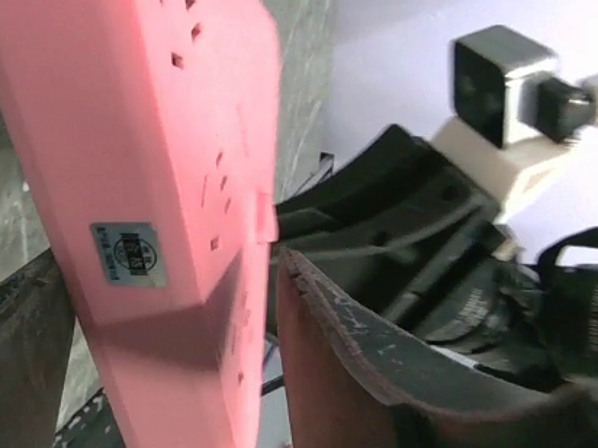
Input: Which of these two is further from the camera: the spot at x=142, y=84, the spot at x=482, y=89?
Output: the spot at x=482, y=89
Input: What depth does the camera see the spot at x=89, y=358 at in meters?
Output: 0.313 meters
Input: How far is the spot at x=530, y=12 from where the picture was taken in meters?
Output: 0.680 meters
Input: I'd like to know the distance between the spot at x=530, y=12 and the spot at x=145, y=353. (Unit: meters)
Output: 0.657 meters
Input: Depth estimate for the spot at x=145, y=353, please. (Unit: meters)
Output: 0.136 meters
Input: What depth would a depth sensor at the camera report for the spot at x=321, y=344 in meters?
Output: 0.095 meters
